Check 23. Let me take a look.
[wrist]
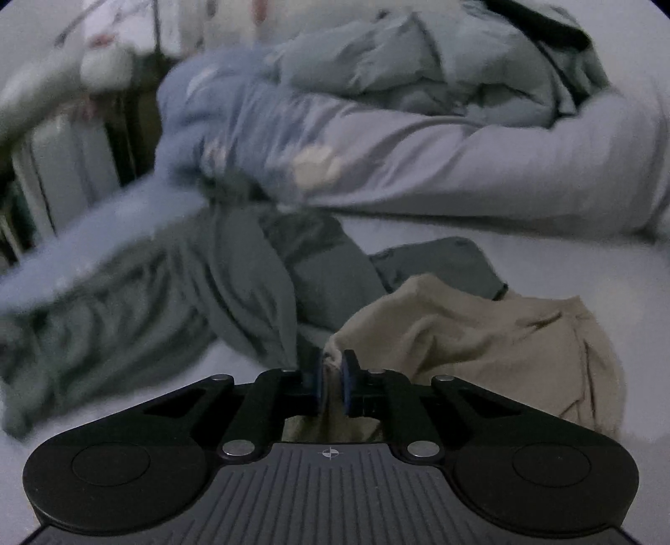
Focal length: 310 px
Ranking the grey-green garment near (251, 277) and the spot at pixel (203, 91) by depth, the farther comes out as the spot at pixel (203, 91).
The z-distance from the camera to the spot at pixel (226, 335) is 28 centimeters.
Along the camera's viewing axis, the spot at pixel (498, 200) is 38 centimeters out.
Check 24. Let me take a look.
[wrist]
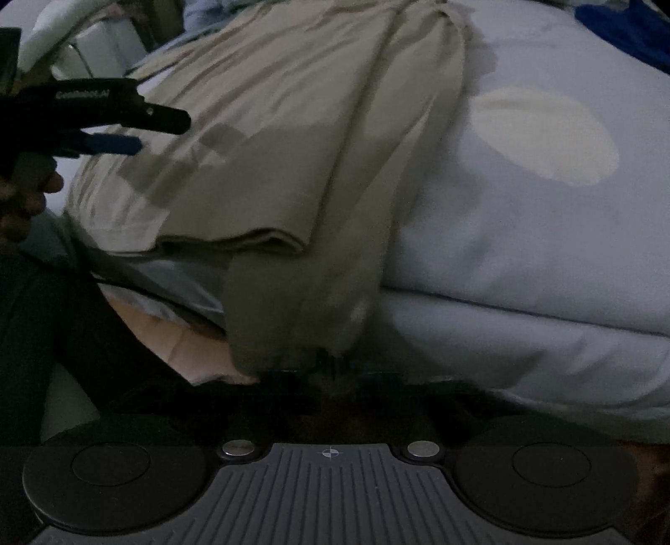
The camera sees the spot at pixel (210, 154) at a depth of 20 centimeters.
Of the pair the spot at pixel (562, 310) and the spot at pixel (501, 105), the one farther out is the spot at pixel (501, 105).
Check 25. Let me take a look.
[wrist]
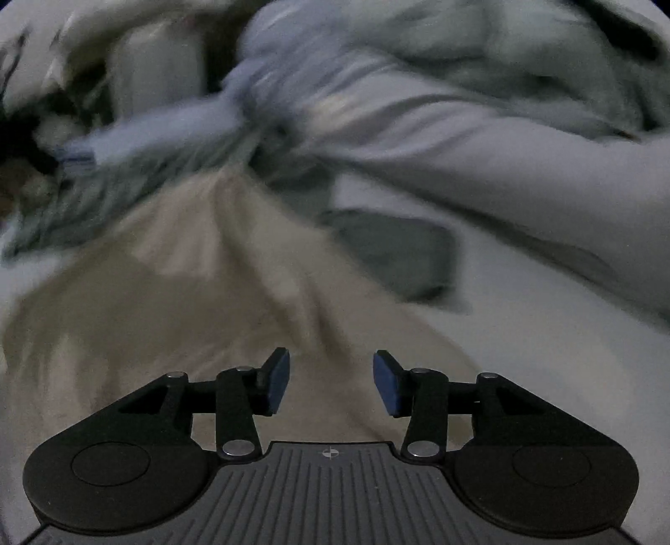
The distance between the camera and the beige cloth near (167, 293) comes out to 26 centimeters.
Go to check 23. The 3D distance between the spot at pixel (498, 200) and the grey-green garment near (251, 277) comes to 33 centimeters.
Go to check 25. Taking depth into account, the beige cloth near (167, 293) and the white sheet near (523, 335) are 35 centimeters apart.
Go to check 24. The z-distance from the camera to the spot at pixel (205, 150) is 21 centimeters.
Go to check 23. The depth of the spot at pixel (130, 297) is 34 centimeters.
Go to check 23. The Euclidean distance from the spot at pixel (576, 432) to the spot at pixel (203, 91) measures 71 centimeters.
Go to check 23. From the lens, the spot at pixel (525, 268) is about 36 centimeters away.
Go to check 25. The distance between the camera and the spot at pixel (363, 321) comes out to 25 centimeters.
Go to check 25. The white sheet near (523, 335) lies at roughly 28 centimeters from the camera.
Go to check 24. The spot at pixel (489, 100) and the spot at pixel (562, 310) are 16 centimeters apart.
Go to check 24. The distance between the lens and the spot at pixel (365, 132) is 18 centimeters.
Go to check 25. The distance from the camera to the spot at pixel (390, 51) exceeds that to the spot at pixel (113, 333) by 15 centimeters.
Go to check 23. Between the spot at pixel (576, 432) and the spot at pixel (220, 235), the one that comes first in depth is the spot at pixel (576, 432).
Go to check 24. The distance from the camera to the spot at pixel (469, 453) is 5 centimeters.
